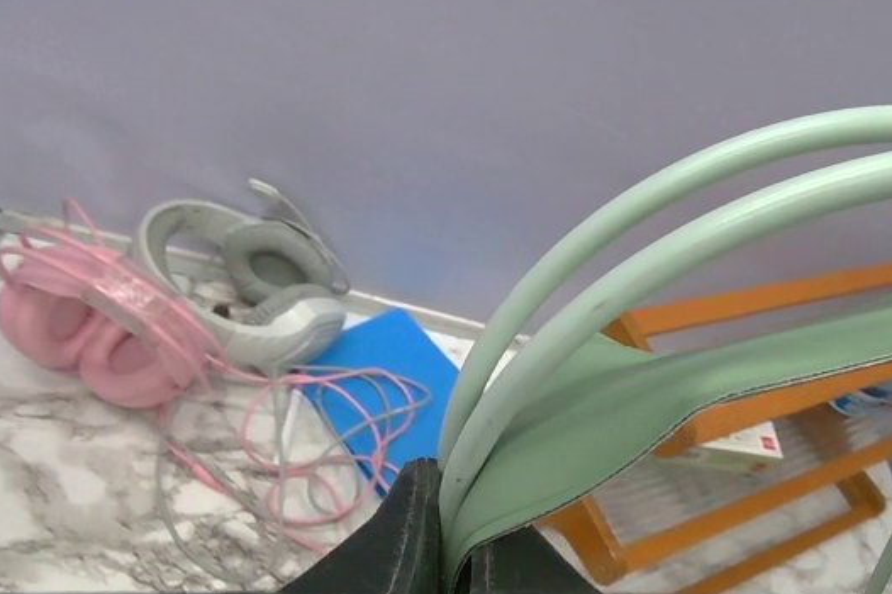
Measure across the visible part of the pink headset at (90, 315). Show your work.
Actual span ≈ 17.3 cm
Opposite edges: (13, 246), (179, 394)
Span in the image = √((179 - 13)² + (394 - 246)²) = 222 px
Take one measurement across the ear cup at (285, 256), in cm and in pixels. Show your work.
Actual span ≈ 9.7 cm
Opposite edges: (228, 270), (317, 249)
Span in the image = √((317 - 228)² + (270 - 249)²) = 91 px
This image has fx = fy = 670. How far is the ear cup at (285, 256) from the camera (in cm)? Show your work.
Distance from the camera = focal length × actual span / span in the image = 670 × 9.7 / 91 = 71.4 cm
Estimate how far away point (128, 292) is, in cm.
46.2
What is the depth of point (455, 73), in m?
0.55
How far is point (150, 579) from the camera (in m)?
0.55
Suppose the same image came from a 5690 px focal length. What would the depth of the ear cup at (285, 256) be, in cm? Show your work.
Distance from the camera = focal length × actual span / span in the image = 5690 × 9.7 / 91 = 606.5 cm
